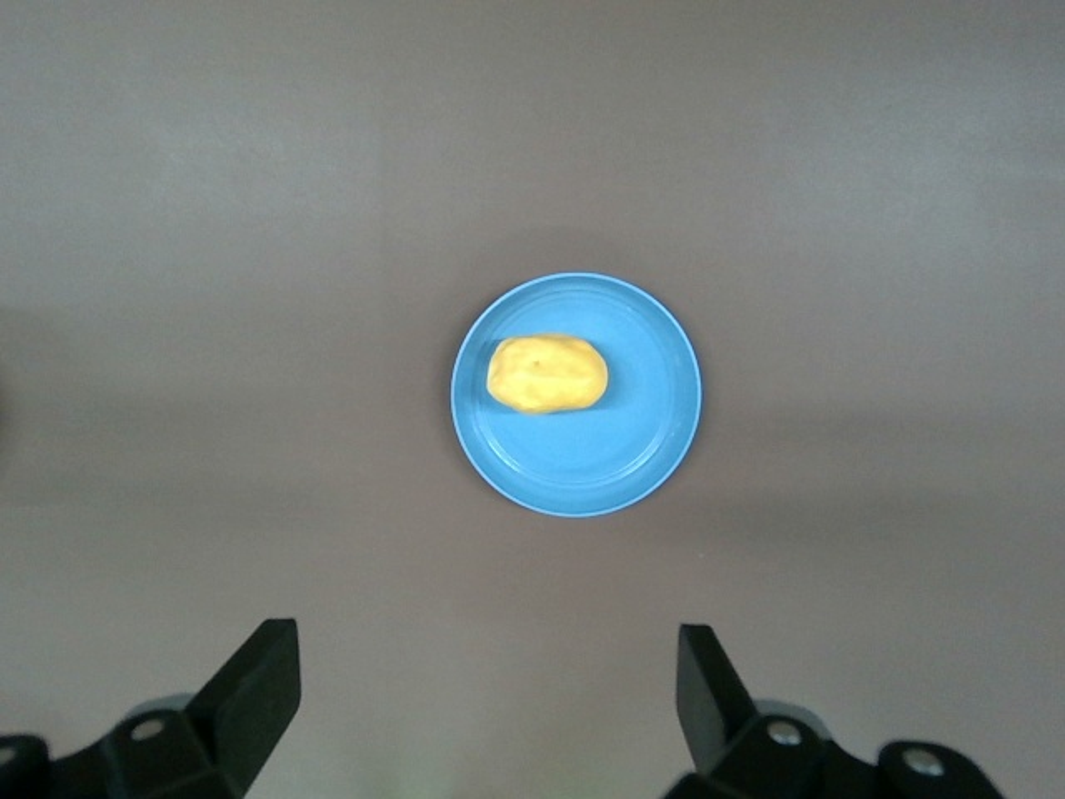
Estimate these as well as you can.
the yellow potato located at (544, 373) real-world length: 3.5 inches
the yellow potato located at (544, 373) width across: 2.3 inches
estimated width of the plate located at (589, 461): 7.9 inches
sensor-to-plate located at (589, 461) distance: 21.5 inches
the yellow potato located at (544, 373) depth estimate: 18.8 inches
